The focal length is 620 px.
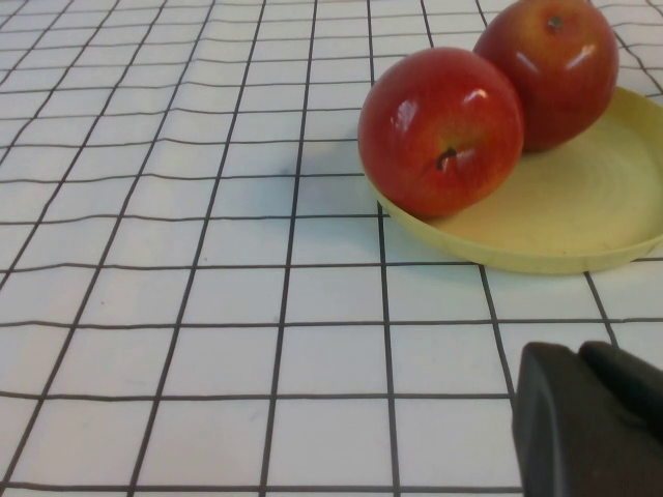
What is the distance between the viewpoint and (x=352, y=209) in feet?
1.149

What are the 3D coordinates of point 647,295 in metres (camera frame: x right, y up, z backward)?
(0.147, -0.018, -0.290)

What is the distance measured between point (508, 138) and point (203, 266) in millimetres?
163

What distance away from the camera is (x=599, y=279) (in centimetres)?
30.0

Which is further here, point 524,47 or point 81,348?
point 524,47

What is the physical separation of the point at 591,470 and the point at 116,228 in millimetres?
316

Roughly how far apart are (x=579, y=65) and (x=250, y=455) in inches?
9.70

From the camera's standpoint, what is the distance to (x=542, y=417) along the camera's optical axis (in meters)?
0.087

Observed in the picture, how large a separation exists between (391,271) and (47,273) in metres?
0.177

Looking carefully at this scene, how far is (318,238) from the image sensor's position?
0.334 metres

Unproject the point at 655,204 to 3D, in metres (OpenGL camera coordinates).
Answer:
(0.174, 0.028, -0.334)

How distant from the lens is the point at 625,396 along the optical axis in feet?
0.300

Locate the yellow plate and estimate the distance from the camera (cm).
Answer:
(581, 223), 32.7 cm

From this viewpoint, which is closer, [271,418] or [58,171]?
[271,418]

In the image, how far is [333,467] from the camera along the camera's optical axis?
0.235 m

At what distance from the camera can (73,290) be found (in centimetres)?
31.6

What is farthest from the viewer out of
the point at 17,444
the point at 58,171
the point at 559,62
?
the point at 58,171

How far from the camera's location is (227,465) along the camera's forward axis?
0.238 m
